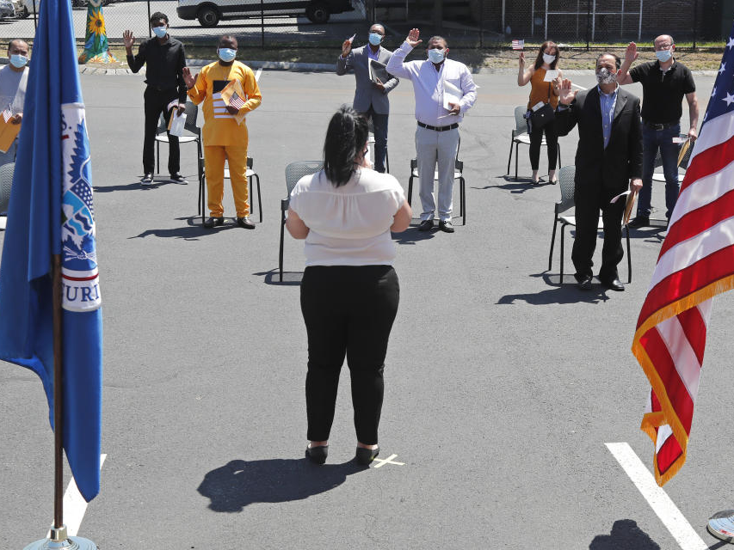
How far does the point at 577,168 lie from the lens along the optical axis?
962cm

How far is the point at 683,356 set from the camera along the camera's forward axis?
559 centimetres

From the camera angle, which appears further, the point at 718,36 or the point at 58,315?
the point at 718,36

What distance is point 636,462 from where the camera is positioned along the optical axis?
617cm

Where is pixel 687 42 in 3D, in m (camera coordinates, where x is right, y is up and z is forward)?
(10.59, 7.68, 33.42)

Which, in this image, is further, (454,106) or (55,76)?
(454,106)

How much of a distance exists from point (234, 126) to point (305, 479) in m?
6.26

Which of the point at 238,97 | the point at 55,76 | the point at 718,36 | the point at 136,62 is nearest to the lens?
the point at 55,76

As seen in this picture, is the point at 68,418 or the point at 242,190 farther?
the point at 242,190

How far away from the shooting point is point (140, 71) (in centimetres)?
2676

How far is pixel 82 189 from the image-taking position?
494 cm

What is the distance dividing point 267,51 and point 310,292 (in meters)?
25.2

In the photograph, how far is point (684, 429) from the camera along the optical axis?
5.55 metres

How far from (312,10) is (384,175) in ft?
106

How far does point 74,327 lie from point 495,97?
19.2 meters

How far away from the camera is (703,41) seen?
34.1 metres

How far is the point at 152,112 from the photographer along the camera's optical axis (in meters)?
13.9

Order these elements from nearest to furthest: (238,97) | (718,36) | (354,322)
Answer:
(354,322) → (238,97) → (718,36)

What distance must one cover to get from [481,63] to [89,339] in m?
25.3

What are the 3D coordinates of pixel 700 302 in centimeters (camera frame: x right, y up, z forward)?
(179, -15, 544)

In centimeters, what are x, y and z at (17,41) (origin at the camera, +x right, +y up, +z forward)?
(-390, 261, 1137)

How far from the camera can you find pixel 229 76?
37.6ft

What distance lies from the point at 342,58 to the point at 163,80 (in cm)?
246
